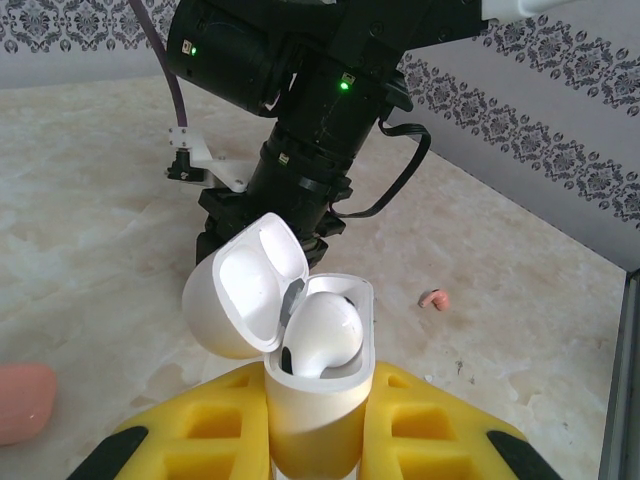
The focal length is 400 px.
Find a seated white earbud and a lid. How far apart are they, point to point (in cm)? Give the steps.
Seated white earbud: pixel (323, 334), depth ~ 7.3 cm
Lid: pixel (261, 269), depth ~ 8.8 cm
Offset in the image plane ~ 1.7 cm
Depth offset = 8.8 - 7.3 = 1.5 cm
Total distance = sqrt(offset in the image plane**2 + depth offset**2) = sqrt(1.7**2 + 1.5**2) = 2.3 cm
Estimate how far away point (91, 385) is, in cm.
25.2
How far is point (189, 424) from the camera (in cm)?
6.8
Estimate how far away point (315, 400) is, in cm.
6.8
